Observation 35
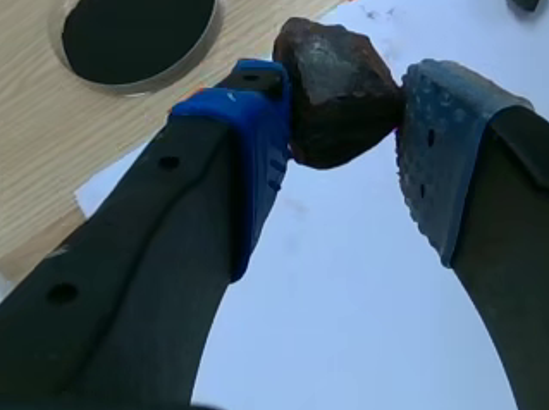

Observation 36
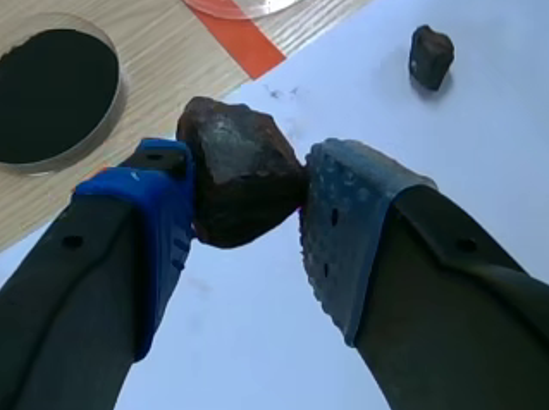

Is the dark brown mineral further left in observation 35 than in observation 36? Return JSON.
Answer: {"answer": "no"}
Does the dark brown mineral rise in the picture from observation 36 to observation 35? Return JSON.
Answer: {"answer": "yes"}
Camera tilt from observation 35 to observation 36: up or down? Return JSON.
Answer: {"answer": "up"}
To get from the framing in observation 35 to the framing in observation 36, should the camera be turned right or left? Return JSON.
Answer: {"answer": "right"}
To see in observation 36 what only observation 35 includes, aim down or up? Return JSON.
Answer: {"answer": "down"}
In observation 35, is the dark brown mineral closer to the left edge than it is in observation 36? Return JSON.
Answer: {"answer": "no"}
